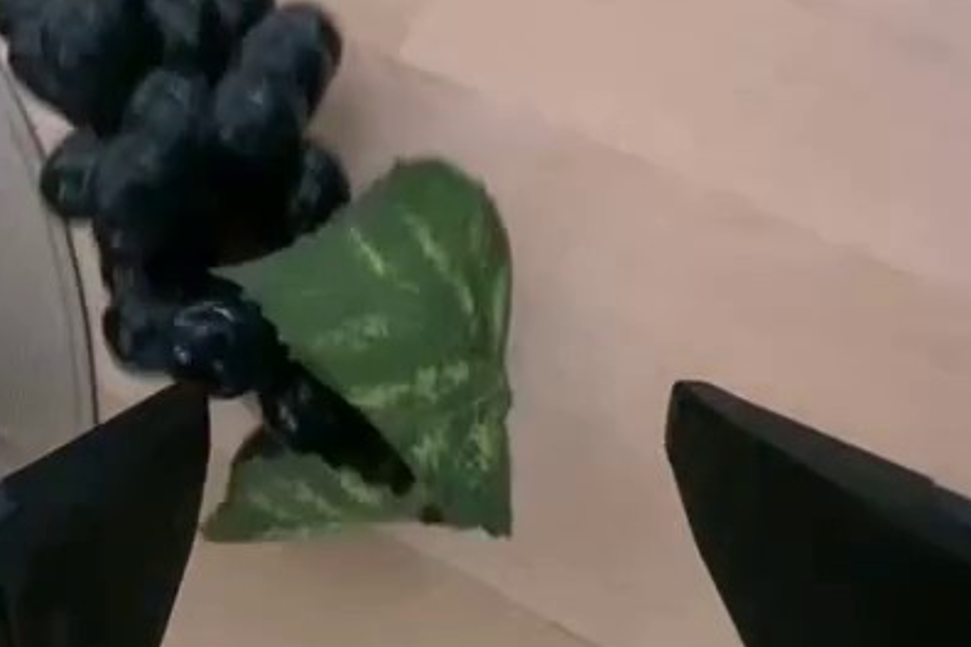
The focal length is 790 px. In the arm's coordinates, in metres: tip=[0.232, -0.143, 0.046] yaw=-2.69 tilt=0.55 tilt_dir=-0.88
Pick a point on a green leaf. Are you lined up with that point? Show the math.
Green leaf: pixel (393, 336)
Going straight down, the gripper lands at: (460, 411)
Error right in the image ≈ -0.009 m
Error up in the image ≈ 0.011 m
Image right, in the arm's axes = (cos(yaw), sin(yaw)) = (cos(-2.69), sin(-2.69)) = (-0.900, -0.436)
Image up, in the arm's axes = (-sin(yaw), cos(yaw)) = (0.436, -0.900)
Move = error right × image right + error up × image up = -0.009 × (-0.900, -0.436) + 0.011 × (0.436, -0.900) = (0.013, -0.006) m
Goal = tip + move = (0.232, -0.143) + (0.013, -0.006) = (0.245, -0.149) m
Length of the move = √(0.013² + (-0.006)²) = 0.014 m
Lined up (within 0.02 m)? 0.014 < 0.02, so yes
